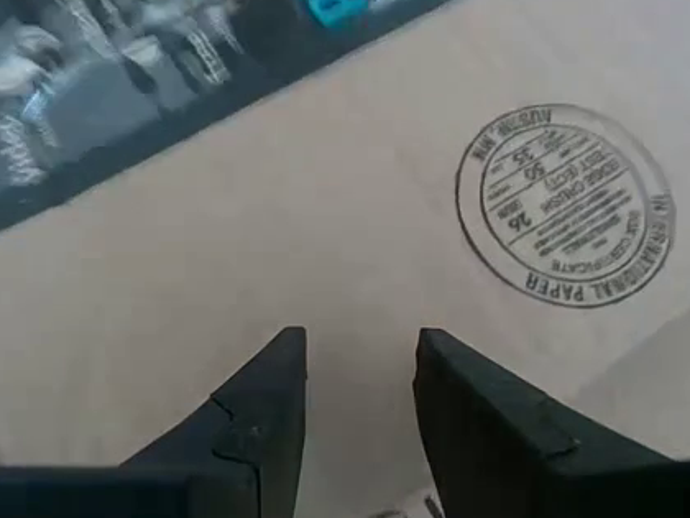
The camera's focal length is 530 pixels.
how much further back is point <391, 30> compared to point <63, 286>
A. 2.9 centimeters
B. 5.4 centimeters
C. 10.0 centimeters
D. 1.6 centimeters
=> A
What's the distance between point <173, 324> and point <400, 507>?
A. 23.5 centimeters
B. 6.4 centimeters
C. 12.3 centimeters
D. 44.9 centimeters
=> B
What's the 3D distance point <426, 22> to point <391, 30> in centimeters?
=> 1.0 centimeters
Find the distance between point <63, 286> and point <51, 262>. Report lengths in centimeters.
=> 0.7 centimeters
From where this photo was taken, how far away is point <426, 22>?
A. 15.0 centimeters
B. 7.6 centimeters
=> A
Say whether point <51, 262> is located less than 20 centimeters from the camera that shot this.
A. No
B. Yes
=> B
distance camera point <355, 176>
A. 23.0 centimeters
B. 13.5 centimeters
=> B
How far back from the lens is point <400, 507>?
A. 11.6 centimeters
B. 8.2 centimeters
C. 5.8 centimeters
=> A
